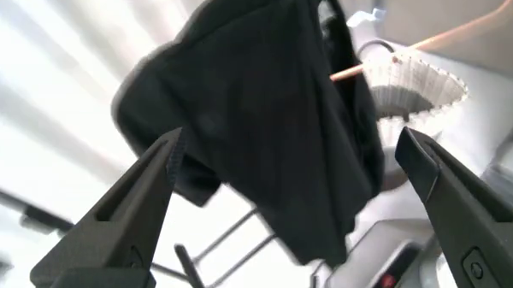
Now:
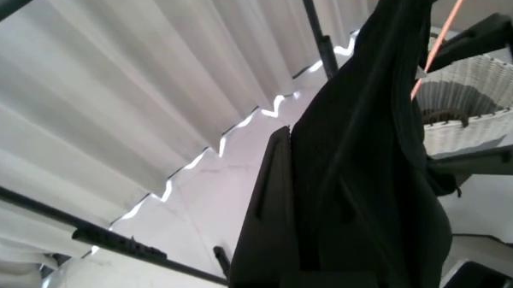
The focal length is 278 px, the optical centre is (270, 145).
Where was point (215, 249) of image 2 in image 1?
[176, 247]
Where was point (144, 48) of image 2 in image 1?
[107, 42]
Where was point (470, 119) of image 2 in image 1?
[410, 114]
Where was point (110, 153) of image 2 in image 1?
[66, 150]
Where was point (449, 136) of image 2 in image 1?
[393, 130]
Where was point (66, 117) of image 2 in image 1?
[17, 110]
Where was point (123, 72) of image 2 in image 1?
[83, 65]
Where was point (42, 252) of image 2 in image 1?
out of view
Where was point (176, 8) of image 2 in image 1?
[141, 5]
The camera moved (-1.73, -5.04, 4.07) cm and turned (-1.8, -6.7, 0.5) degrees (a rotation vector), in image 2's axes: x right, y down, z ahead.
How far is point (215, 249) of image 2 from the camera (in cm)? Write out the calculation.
Match in image 1: (176, 247)
Lens distortion: small
Corrected for the turn = (176, 247) rotated by (1.8, 6.7, -0.5) degrees = (213, 235)
Shift in y = 235 − 249 = -14 px
Pixels from centre = 235 − 145 = 90 px
Depth = (focal length × move down − pixels from centre × move ahead) / shift = (278 × (-5.04) − 90 × 4.07) / (-14) = (-1401.12 − 366.3) / (-14) = -1767.42 / (-14) = 126.2 cm
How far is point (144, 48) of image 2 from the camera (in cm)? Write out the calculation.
Match in image 1: (107, 42)
Lens distortion: small
Corrected for the turn = (107, 42) rotated by (1.8, 6.7, -0.5) degrees = (146, 40)
Shift in y = 40 − 48 = -8 px, too small to triangulate
Depth by eye ≈ 115.3 cm
